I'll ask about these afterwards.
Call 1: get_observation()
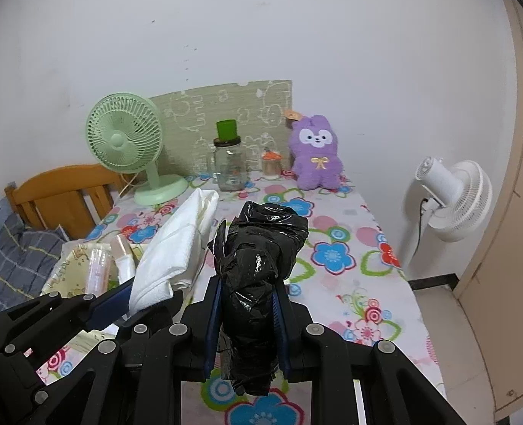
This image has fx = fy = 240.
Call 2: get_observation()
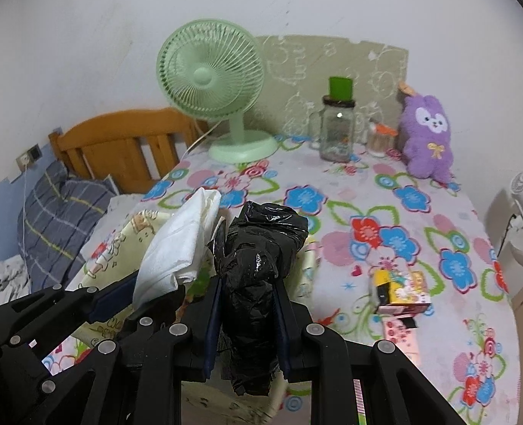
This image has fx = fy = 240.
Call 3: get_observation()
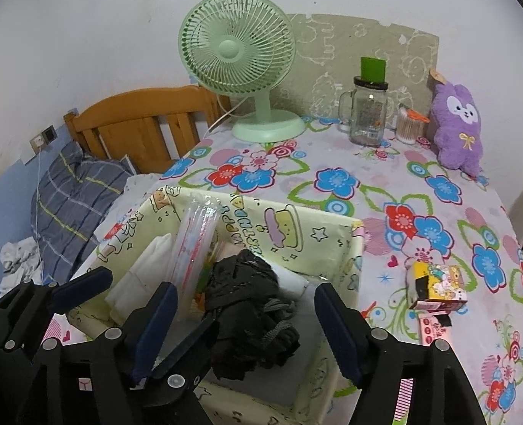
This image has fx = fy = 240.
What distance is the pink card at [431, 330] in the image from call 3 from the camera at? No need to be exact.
169 mm

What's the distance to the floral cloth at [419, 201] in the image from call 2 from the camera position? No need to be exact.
380 mm

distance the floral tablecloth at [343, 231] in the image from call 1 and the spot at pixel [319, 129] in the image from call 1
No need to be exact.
309 mm

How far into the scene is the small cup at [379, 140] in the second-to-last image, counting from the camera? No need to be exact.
491 mm

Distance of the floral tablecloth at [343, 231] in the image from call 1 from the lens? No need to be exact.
454 mm

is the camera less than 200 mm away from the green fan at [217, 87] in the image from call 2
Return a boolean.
False

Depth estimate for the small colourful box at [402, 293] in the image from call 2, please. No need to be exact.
222 mm

